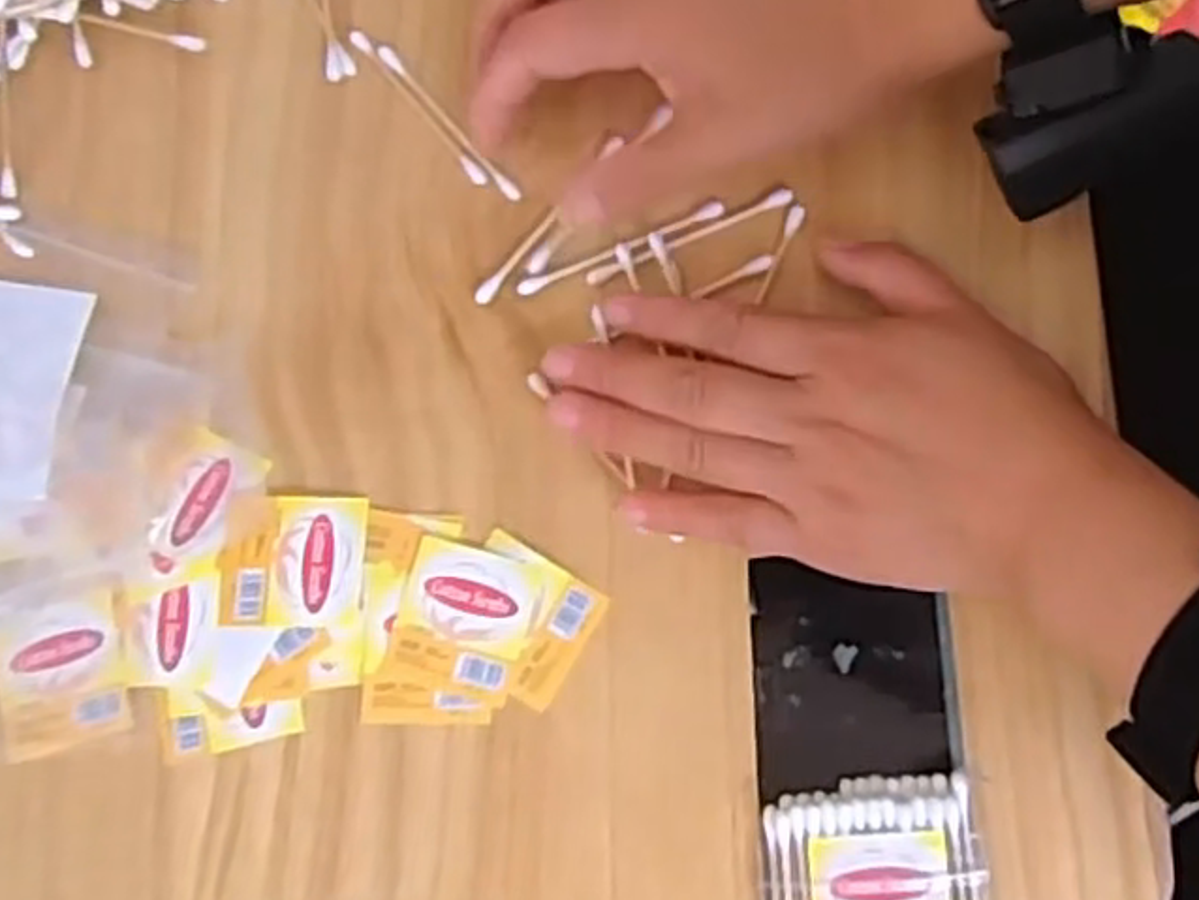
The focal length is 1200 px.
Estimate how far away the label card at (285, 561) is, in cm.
36.9
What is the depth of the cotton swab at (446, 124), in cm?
40.0
